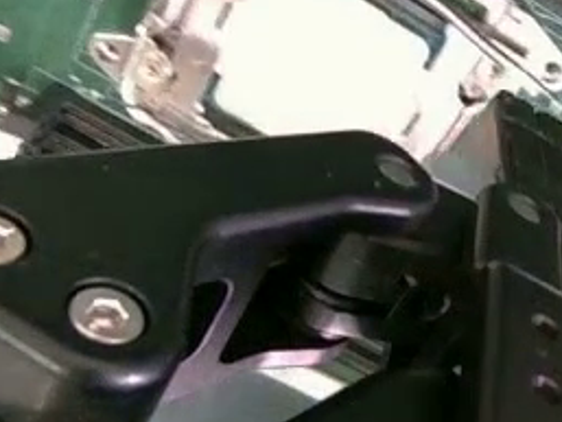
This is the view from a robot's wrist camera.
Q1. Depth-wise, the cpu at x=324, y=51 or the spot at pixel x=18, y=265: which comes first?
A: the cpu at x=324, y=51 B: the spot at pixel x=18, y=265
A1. B

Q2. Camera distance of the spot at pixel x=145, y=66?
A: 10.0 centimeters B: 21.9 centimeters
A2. B

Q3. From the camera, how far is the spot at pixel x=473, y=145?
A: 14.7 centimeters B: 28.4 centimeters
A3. A

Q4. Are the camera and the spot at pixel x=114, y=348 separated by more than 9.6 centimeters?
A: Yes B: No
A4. B

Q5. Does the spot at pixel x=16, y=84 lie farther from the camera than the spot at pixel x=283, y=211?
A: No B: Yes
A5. B

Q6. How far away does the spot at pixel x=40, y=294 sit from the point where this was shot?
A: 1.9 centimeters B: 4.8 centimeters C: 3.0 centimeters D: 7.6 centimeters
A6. D

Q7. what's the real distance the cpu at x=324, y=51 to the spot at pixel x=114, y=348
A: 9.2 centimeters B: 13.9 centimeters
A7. B

